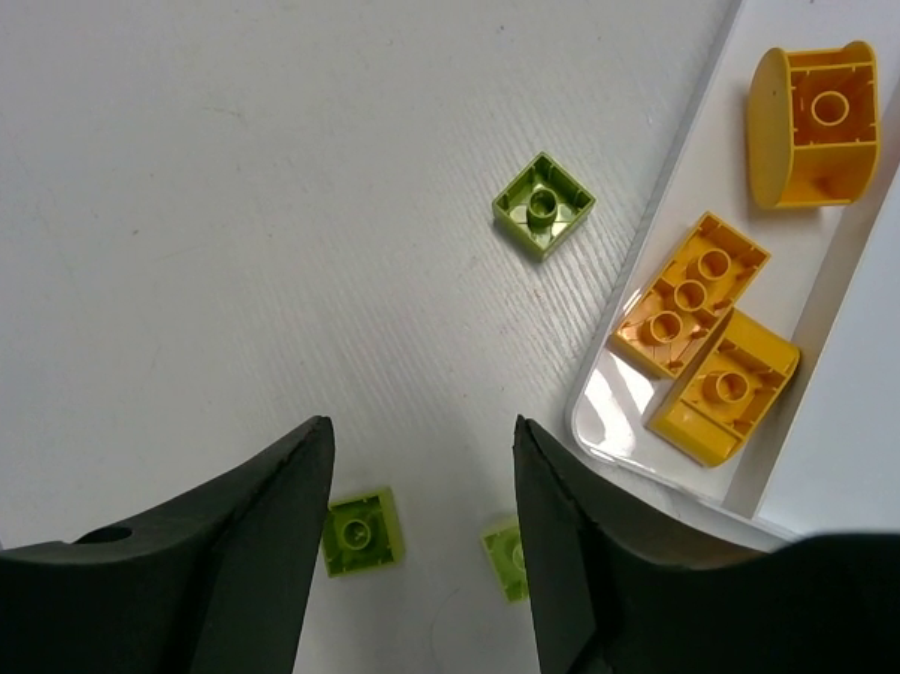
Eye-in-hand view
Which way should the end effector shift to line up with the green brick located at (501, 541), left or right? right
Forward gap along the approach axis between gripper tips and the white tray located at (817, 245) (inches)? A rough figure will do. 5 inches
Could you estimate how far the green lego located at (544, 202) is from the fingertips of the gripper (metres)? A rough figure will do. 0.15 metres
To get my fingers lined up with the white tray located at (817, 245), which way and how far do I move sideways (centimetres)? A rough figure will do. 17 centimetres right
